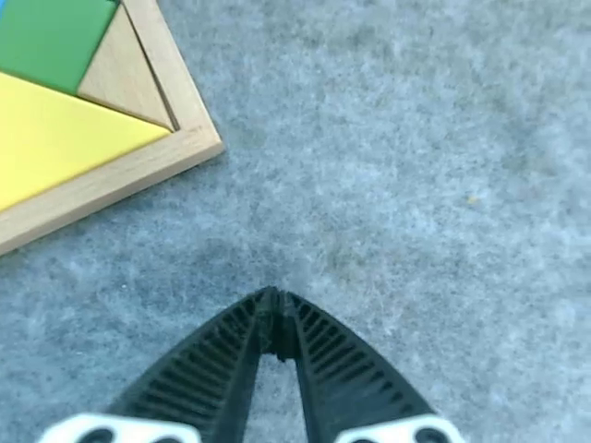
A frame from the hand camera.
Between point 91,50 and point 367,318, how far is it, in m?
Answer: I get 0.124 metres.
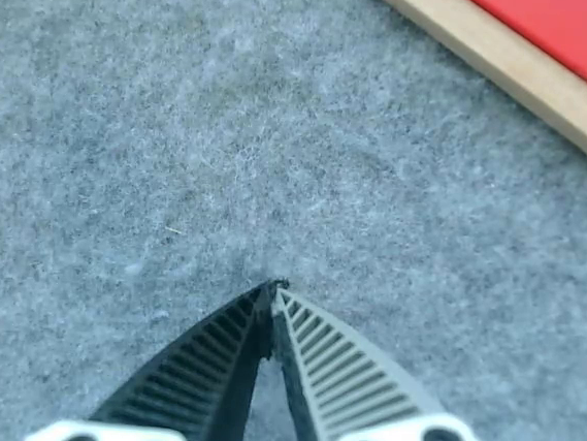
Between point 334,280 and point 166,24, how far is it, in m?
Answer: I get 0.100 metres.
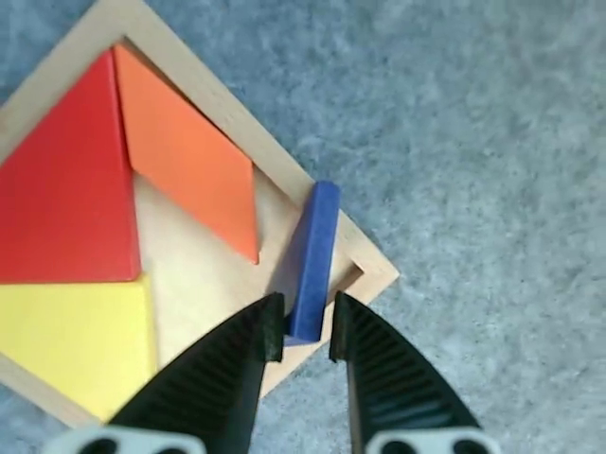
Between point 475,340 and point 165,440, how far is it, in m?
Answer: I get 0.132 metres.
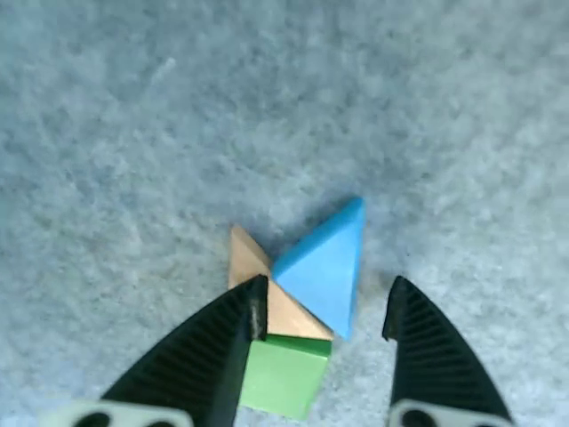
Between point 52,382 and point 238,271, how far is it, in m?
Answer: I get 0.102 metres.
